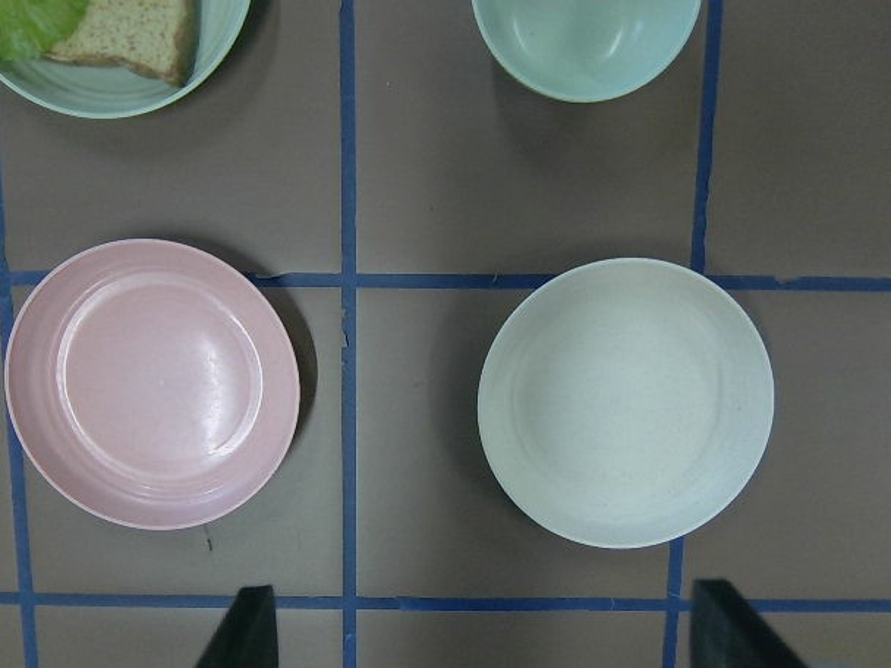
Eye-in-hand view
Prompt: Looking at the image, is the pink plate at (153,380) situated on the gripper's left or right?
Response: Left

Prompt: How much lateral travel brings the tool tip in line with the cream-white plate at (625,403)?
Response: 5.1 inches to the right

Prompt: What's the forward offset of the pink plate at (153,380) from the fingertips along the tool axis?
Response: 13.0 inches

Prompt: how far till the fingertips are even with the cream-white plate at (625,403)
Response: 12.8 inches

